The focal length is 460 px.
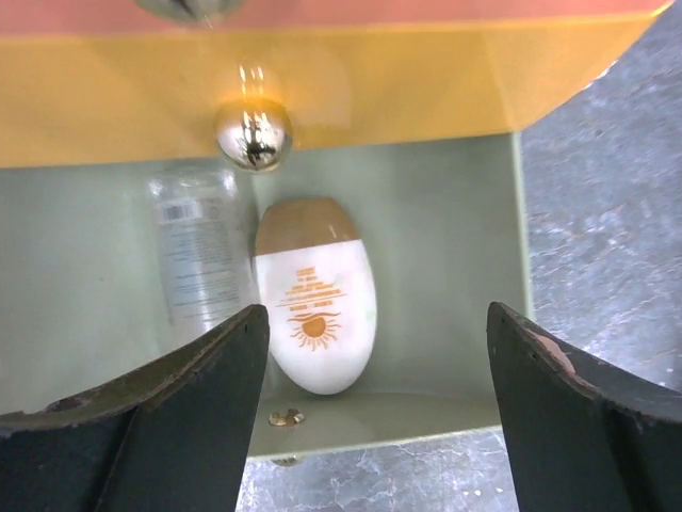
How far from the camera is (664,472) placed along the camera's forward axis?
0.053m

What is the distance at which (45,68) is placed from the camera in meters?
0.106

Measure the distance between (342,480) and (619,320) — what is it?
0.199m

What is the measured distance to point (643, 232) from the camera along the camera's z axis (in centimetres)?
28.5

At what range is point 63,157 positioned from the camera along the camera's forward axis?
0.523 feet

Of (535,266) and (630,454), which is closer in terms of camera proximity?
(630,454)

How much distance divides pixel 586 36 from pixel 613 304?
0.716ft

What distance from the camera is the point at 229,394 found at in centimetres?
11.2

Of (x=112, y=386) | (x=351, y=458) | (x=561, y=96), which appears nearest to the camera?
(x=112, y=386)

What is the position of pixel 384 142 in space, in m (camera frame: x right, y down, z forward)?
(0.017, -0.044, 0.179)

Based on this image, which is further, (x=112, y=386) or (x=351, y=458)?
(x=351, y=458)

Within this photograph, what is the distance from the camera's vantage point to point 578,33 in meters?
0.112

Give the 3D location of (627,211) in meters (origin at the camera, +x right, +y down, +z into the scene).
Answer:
(0.188, -0.029, 0.285)

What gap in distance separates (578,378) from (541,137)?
0.243 m

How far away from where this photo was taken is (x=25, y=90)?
0.114 metres

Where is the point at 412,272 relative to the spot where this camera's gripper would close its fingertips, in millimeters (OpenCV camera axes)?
(32, -9, 126)

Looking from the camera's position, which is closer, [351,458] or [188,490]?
[188,490]

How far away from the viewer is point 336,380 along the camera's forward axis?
23.2 centimetres

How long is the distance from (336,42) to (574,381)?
89mm

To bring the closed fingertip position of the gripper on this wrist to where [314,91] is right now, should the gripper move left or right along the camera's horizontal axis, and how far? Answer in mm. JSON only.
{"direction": "left", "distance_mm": 19}

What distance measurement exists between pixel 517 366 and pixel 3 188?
0.620 feet

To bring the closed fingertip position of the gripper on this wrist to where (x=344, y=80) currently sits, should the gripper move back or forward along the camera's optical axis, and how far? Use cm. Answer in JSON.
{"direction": "back", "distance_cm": 2.3}

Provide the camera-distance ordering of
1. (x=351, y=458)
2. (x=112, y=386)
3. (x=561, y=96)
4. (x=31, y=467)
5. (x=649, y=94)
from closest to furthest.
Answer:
(x=31, y=467) → (x=112, y=386) → (x=561, y=96) → (x=351, y=458) → (x=649, y=94)

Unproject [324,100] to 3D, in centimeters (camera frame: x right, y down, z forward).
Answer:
(-0.5, -4.6, 13.7)

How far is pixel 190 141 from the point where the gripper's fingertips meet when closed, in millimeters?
84

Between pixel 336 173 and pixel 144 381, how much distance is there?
0.196 meters

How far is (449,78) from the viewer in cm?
13.1
